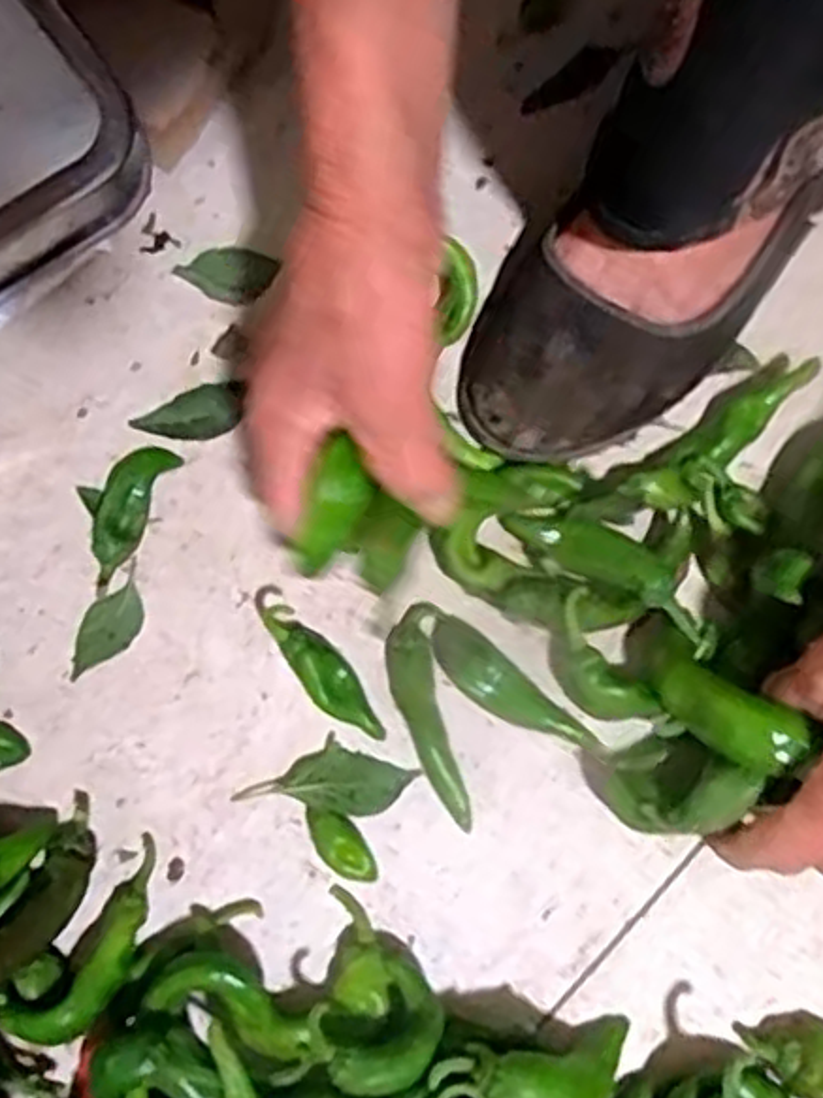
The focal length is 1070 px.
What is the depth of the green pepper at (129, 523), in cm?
45.2
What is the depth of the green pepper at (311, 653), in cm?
43.3
